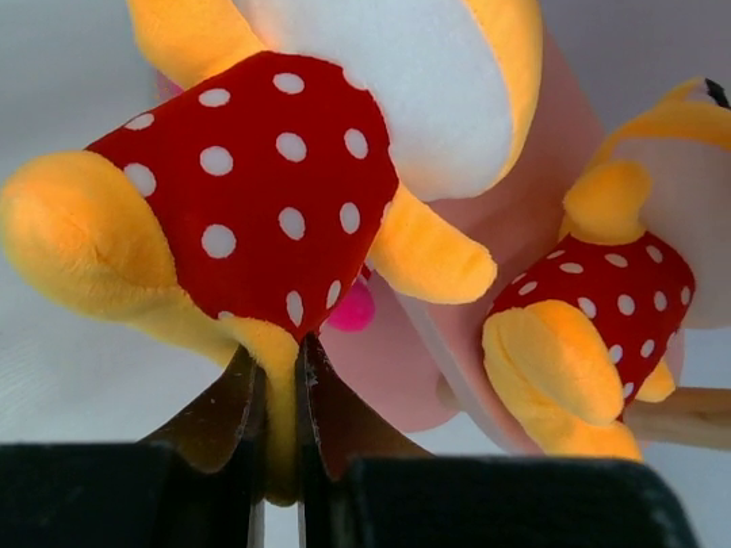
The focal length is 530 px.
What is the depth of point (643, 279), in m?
0.213
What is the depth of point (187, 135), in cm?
12.3
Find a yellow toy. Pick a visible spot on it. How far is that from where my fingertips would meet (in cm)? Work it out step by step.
Where the fingertips would meet: at (284, 340), depth ≈ 14.9 cm
Yellow toy: at (578, 332), depth ≈ 19.1 cm
Forward = object depth - fingertip depth = 19.1 - 14.9 = 4.2 cm
Right of the fingertips ≈ 10.6 cm
Down from the fingertips ≈ 0.3 cm
Straight-line distance = √(forward² + right² + down²) = √(4.2² + 10.6² + 0.3²) = 11.4 cm
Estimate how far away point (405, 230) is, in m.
0.159
